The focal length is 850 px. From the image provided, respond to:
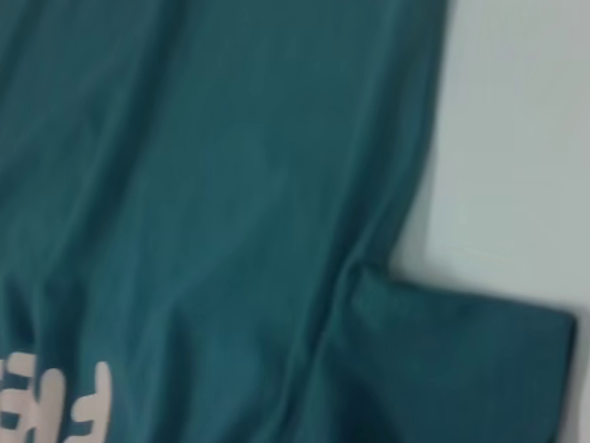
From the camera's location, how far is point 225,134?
0.400m

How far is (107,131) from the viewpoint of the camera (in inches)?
18.53

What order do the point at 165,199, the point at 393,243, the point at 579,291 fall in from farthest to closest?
the point at 165,199 → the point at 393,243 → the point at 579,291

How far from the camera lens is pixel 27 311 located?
0.483 m

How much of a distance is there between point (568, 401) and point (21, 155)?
391 millimetres

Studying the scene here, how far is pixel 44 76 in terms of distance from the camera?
563 mm

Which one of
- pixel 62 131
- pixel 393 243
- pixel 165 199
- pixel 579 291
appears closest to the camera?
pixel 579 291

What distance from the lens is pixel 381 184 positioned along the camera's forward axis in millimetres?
331

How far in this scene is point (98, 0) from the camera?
1.824 ft

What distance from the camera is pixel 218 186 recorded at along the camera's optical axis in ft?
1.286

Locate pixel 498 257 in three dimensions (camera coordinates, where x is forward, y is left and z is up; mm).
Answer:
(293, -69, -12)

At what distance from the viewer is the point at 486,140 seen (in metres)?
0.310

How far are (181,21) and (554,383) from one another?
0.287 meters

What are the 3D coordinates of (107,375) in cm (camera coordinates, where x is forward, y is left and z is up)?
(41.2, 9.1, -7.5)

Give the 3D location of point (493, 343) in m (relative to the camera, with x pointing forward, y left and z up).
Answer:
(0.282, -0.064, -0.040)

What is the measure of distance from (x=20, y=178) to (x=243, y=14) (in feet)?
0.662

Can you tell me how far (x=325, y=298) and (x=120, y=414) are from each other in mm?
130

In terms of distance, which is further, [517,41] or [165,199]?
[165,199]

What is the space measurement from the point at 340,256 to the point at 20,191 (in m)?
0.279

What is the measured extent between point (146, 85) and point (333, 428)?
0.773ft

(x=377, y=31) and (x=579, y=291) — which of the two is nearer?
(x=579, y=291)

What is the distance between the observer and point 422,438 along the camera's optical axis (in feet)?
0.942

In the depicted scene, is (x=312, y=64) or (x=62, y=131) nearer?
(x=312, y=64)
